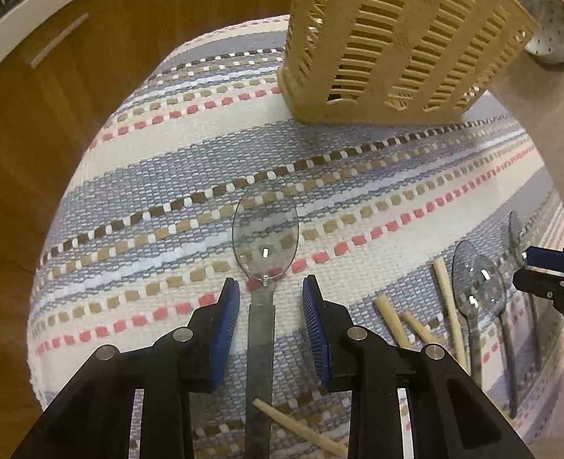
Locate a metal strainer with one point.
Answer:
(553, 31)

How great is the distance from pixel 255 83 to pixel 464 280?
0.21m

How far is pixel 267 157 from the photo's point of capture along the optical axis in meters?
0.16

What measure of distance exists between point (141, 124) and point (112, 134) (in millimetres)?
23

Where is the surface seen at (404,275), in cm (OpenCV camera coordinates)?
(7.5, 2.9, 14.6)

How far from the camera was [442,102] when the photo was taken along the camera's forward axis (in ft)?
0.55

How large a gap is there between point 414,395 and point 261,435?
0.09 metres

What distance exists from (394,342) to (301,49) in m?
0.19

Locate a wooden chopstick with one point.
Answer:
(299, 428)

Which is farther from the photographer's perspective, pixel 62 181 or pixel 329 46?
pixel 62 181

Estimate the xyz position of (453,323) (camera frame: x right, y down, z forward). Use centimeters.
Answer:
(11.4, 6.3, 13.7)

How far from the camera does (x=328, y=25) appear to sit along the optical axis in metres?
0.10

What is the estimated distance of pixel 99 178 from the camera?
0.451 feet

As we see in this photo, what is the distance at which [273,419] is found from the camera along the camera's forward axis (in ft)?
0.36

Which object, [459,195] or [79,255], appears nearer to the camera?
[79,255]

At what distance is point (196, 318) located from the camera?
9.1 cm

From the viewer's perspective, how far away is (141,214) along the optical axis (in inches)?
5.33

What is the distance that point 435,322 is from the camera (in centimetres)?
13.8

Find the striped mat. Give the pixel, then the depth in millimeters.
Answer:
(171, 178), 145 millimeters

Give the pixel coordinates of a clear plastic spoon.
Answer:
(263, 280)

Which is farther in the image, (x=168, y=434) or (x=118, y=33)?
(x=118, y=33)

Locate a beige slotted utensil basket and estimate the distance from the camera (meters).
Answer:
(396, 33), 0.101 meters
